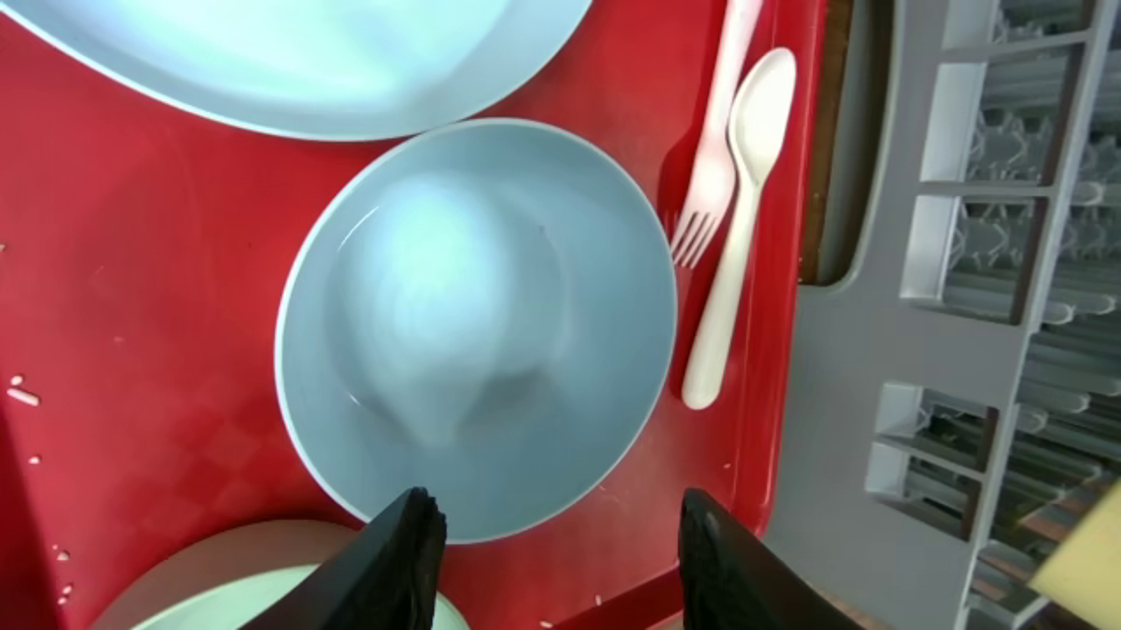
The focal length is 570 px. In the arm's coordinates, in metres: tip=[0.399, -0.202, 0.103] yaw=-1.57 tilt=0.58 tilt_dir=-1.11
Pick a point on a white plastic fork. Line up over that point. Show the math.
White plastic fork: at (713, 168)
Where the gripper would land: (391, 358)
Gap right in the picture ≈ 0.131 m
Gap up in the picture ≈ 0.064 m
Picture right, in the arm's axes = (cos(yaw), sin(yaw)) = (cos(-1.57), sin(-1.57)) = (0.001, -1.000)
Picture up, in the arm's axes = (-sin(yaw), cos(yaw)) = (1.000, 0.001)
Move = gap right · picture right + gap up · picture up = 0.131 · (0.001, -1.000) + 0.064 · (1.000, 0.001) = (0.064, -0.131) m
New position = tip + move = (0.399, -0.202) + (0.064, -0.131) = (0.463, -0.333) m
Distance to move = √(0.064² + (-0.131)²) = 0.146 m
Lined up before the move (within 0.02 m)? 0.146 ≥ 0.02, so no
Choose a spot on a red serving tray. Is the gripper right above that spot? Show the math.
Red serving tray: at (162, 203)
Where the gripper would land: (391, 358)
Gap right in the picture ≈ -0.057 m
Gap up in the picture ≈ 0.049 m
Picture right, in the arm's axes = (cos(yaw), sin(yaw)) = (cos(-1.57), sin(-1.57)) = (0.001, -1.000)
Picture up, in the arm's axes = (-sin(yaw), cos(yaw)) = (1.000, 0.001)
Move = gap right · picture right + gap up · picture up = -0.057 · (0.001, -1.000) + 0.049 · (1.000, 0.001) = (0.049, 0.057) m
New position = tip + move = (0.399, -0.202) + (0.049, 0.057) = (0.448, -0.145) m
Distance to move = √(0.049² + 0.057²) = 0.075 m
Lined up (within 0.02 m)? 0.075 ≥ 0.02, so no
